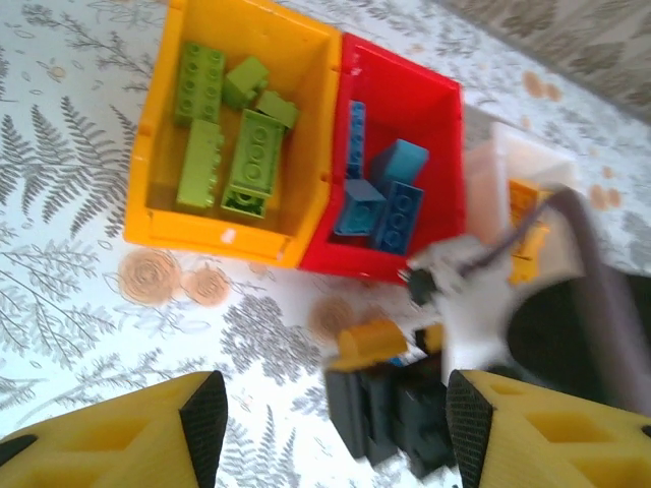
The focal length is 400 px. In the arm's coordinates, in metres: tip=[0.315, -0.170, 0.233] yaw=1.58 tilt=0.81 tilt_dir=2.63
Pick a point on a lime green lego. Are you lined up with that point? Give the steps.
Lime green lego: at (199, 86)
Going straight down, the gripper lands at: (195, 357)
Offset right in the image ≈ -0.012 m
Offset up in the image ≈ 0.200 m
Image right, in the arm's axes = (cos(yaw), sin(yaw)) = (cos(1.58), sin(1.58)) = (-0.009, 1.000)
Image up, in the arm's axes = (-sin(yaw), cos(yaw)) = (-1.000, -0.009)
Move = offset right * image right + offset up * image up = -0.012 * (-0.009, 1.000) + 0.200 * (-1.000, -0.009) = (-0.200, -0.014) m
Target = tip + move = (0.315, -0.170) + (-0.200, -0.014) = (0.115, -0.184) m
Length of the move = sqrt((-0.200)^2 + (-0.014)^2) = 0.200 m
Lined up (within 0.02 m)? 0.200 >= 0.02, so no
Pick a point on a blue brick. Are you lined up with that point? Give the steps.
Blue brick: at (364, 202)
Going straight down, the gripper lands at: (195, 357)
Offset right in the image ≈ 0.116 m
Offset up in the image ≈ 0.117 m
Image right, in the arm's axes = (cos(yaw), sin(yaw)) = (cos(1.58), sin(1.58)) = (-0.009, 1.000)
Image up, in the arm's axes = (-sin(yaw), cos(yaw)) = (-1.000, -0.009)
Move = offset right * image right + offset up * image up = 0.116 * (-0.009, 1.000) + 0.117 * (-1.000, -0.009) = (-0.118, 0.115) m
Target = tip + move = (0.315, -0.170) + (-0.118, 0.115) = (0.197, -0.055) m
Length of the move = sqrt((-0.118)^2 + 0.115^2) = 0.165 m
Lined up (within 0.02 m)? 0.165 >= 0.02, so no
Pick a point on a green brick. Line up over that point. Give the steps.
Green brick: at (254, 167)
Going straight down, the gripper lands at: (195, 357)
Offset right in the image ≈ 0.029 m
Offset up in the image ≈ 0.138 m
Image right, in the arm's axes = (cos(yaw), sin(yaw)) = (cos(1.58), sin(1.58)) = (-0.009, 1.000)
Image up, in the arm's axes = (-sin(yaw), cos(yaw)) = (-1.000, -0.009)
Move = offset right * image right + offset up * image up = 0.029 * (-0.009, 1.000) + 0.138 * (-1.000, -0.009) = (-0.138, 0.028) m
Target = tip + move = (0.315, -0.170) + (-0.138, 0.028) = (0.177, -0.142) m
Length of the move = sqrt((-0.138)^2 + 0.028^2) = 0.141 m
Already lined up (within 0.02 m)? 0.141 >= 0.02, so no
